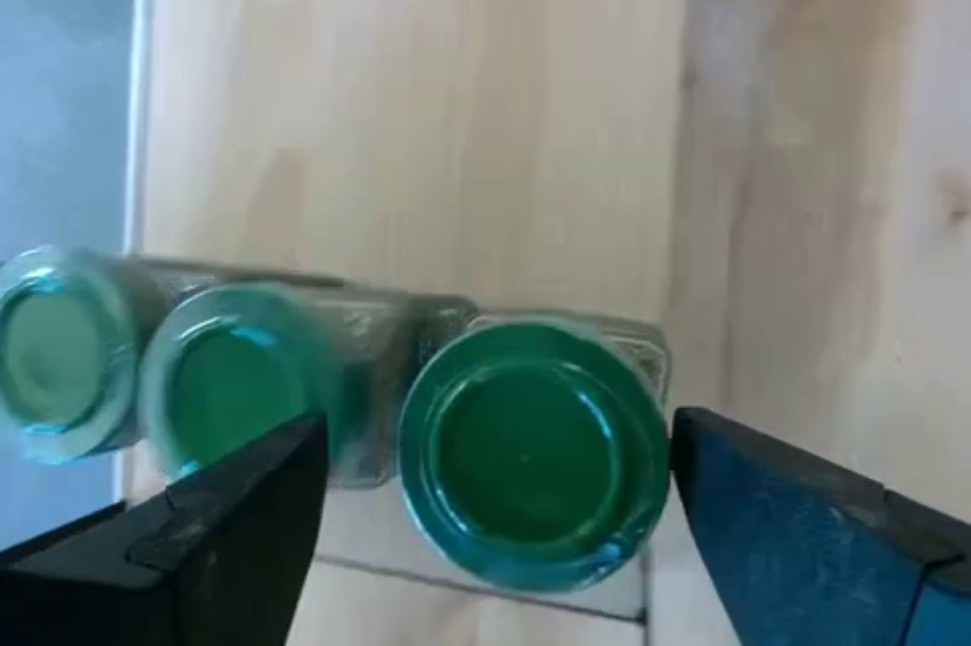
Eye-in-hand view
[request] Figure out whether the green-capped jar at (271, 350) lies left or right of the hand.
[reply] left
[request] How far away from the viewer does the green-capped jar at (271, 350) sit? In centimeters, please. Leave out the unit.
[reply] 11.5
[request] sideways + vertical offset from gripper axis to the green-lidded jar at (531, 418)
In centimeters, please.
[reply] 0.3 right, 0.7 up
